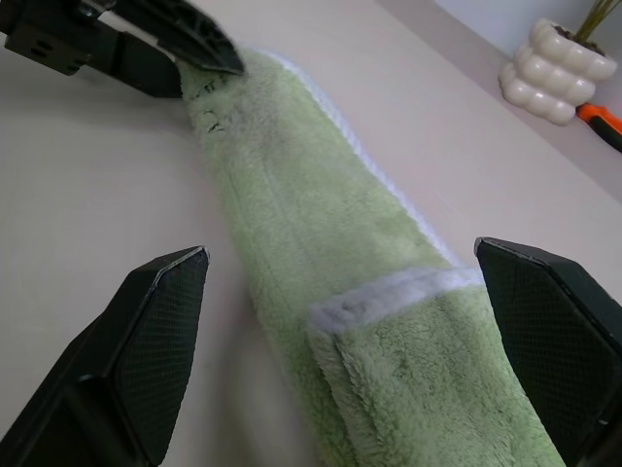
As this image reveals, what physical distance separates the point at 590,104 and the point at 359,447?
1.840 ft

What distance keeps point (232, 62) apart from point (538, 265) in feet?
0.620

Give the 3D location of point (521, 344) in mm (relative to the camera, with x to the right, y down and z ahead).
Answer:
(46, 24, 81)

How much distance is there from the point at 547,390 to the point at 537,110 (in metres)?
0.466

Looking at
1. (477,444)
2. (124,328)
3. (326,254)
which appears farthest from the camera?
(326,254)

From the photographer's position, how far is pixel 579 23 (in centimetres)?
48.4

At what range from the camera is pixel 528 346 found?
0.078 m

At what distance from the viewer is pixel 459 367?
120mm

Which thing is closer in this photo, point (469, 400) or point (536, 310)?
point (536, 310)

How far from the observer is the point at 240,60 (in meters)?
0.216

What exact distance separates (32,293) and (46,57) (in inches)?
4.54

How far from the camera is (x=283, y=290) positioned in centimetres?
14.5

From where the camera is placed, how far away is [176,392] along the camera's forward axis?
77 mm

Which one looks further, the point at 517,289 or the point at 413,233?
the point at 413,233

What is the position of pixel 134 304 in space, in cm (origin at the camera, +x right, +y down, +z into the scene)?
(-3.0, 1.2, 6.7)

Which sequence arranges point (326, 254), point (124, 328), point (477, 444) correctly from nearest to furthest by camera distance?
point (124, 328)
point (477, 444)
point (326, 254)

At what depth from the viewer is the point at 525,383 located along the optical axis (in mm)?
80

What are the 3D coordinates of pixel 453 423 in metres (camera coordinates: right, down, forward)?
(0.042, 0.054, 0.108)

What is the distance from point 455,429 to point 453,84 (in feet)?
1.242

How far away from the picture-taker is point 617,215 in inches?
11.99

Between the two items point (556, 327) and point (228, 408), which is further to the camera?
point (228, 408)

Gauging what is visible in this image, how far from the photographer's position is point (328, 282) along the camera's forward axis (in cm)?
14.9

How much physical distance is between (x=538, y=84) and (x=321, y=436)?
0.464 meters
